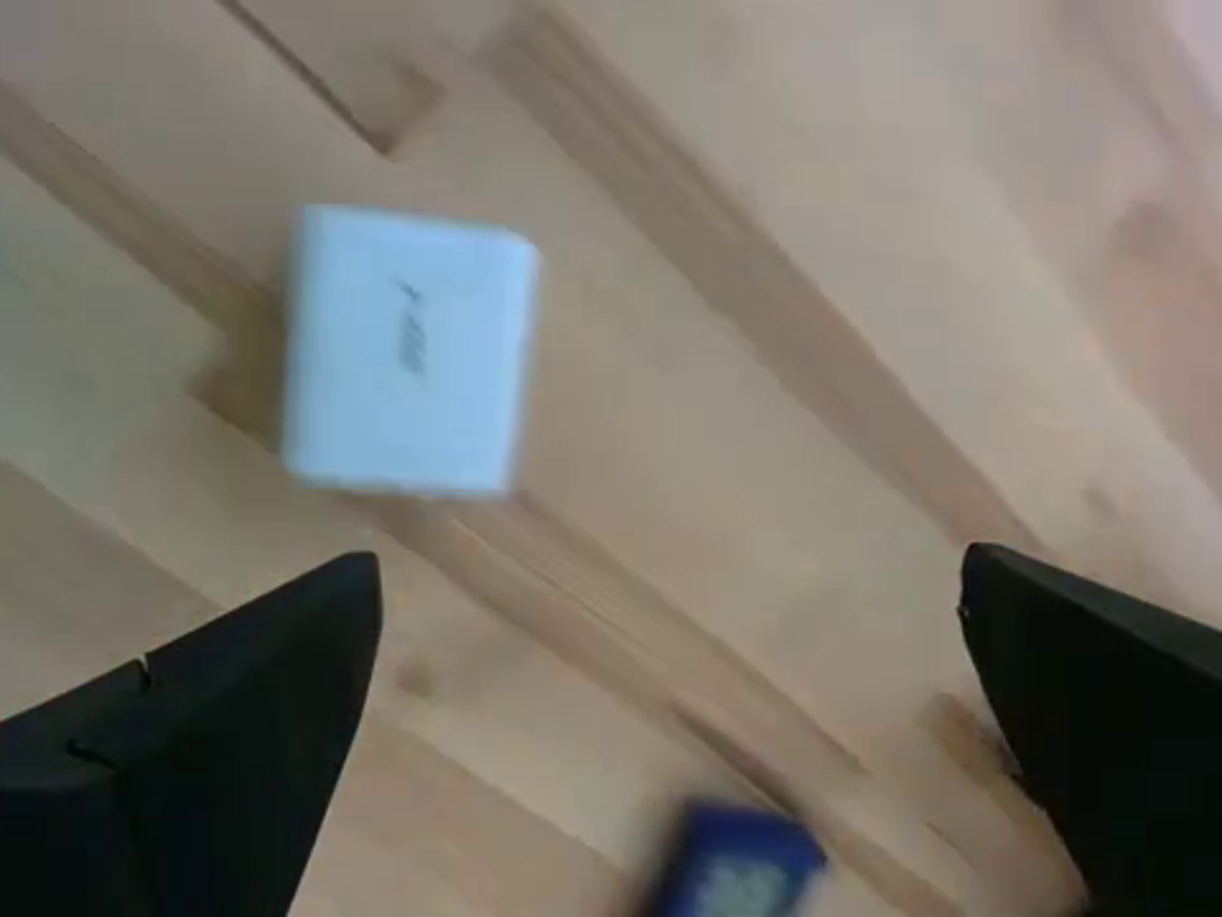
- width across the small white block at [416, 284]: 3.8 cm
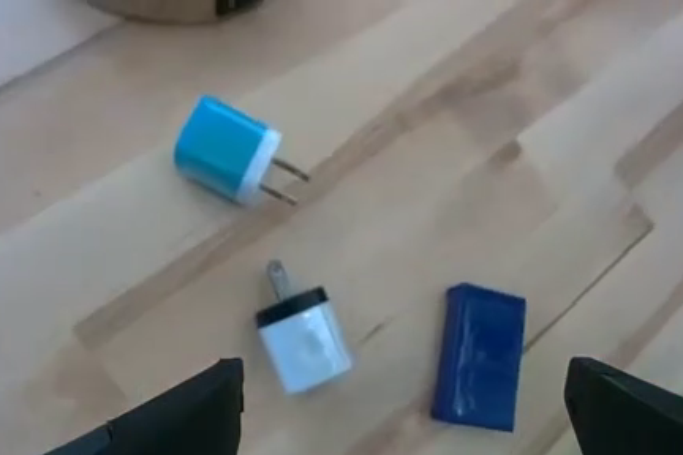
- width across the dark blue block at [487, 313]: 3.6 cm
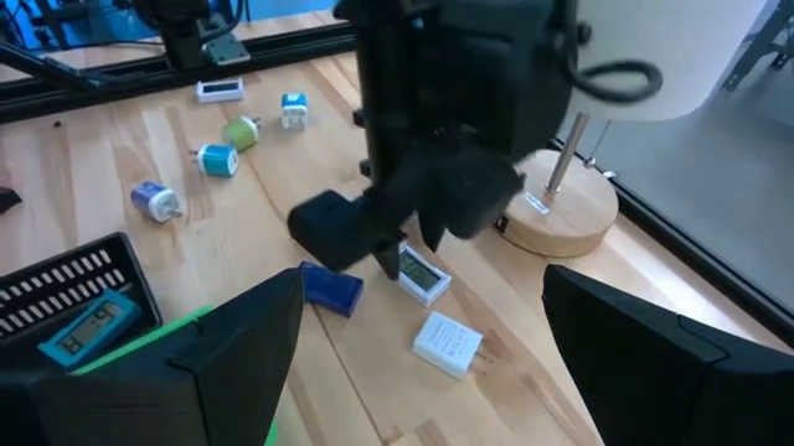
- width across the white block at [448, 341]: 4.4 cm
